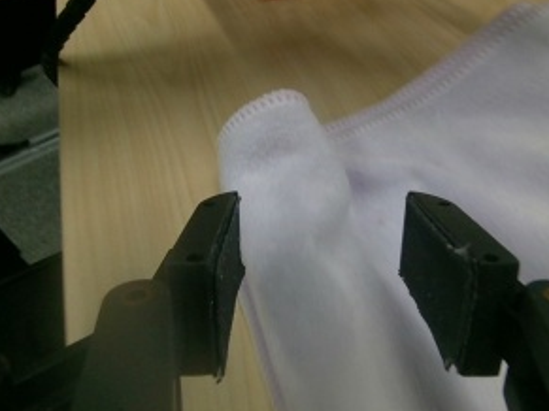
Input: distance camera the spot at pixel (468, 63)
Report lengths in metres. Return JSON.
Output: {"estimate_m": 0.201}
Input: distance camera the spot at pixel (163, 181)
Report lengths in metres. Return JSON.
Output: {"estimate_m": 0.202}
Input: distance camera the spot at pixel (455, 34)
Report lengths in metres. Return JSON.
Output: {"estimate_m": 0.214}
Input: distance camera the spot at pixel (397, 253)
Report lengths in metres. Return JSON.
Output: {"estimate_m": 0.156}
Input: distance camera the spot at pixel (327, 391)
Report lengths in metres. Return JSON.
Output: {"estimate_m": 0.135}
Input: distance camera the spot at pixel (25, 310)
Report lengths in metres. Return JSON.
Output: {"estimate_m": 0.346}
